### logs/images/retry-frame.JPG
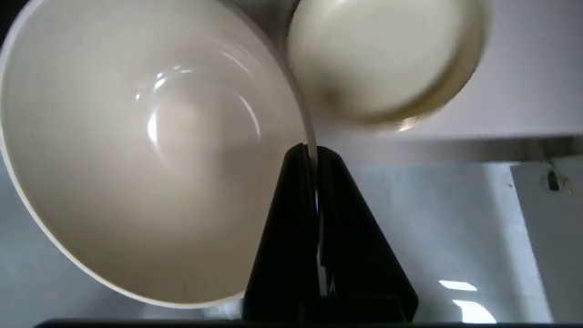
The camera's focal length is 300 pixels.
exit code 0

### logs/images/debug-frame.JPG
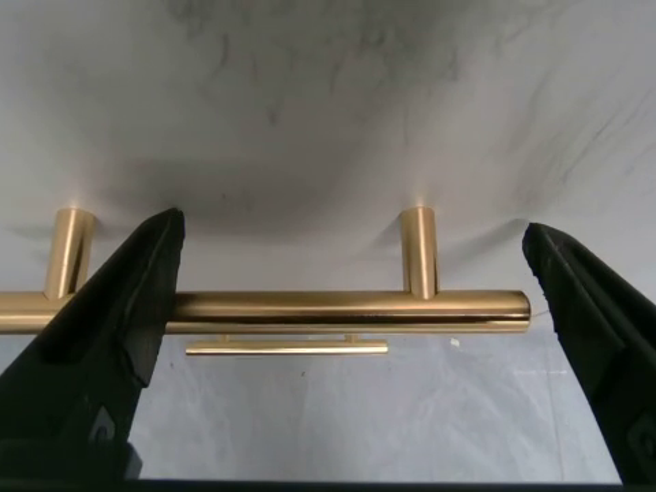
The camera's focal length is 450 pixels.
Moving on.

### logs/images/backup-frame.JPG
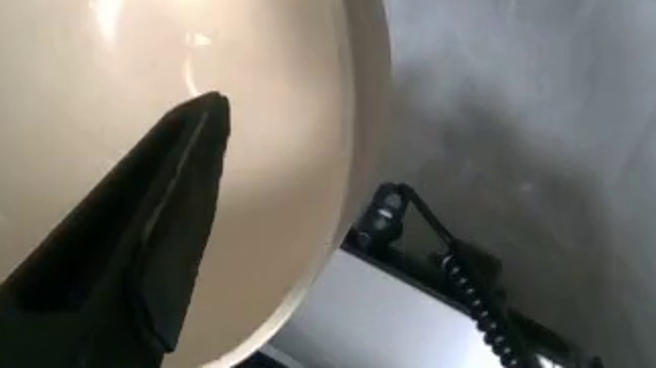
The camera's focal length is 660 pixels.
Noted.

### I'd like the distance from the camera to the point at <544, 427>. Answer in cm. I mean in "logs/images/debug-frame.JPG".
51.4 cm

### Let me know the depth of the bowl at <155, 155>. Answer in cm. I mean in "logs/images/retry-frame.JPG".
21.0 cm

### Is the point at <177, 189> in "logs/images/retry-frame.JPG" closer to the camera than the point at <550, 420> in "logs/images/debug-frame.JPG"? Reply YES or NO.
YES

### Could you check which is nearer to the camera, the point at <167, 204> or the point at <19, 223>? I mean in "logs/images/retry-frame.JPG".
the point at <167, 204>

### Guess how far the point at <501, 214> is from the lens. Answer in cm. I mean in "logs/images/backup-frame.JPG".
65.8 cm

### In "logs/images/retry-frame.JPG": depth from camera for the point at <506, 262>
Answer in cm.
55.6 cm

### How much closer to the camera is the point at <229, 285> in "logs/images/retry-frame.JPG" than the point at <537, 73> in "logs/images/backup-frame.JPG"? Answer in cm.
48.2 cm

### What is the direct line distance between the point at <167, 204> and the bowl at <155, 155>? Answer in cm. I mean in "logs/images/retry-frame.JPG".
3.6 cm

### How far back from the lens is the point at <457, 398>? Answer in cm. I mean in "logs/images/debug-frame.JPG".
51.6 cm

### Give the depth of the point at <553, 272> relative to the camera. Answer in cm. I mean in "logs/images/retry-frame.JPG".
37.1 cm

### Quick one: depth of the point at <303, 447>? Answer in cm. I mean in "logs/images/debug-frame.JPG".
49.2 cm

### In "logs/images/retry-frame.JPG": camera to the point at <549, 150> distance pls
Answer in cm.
34.4 cm

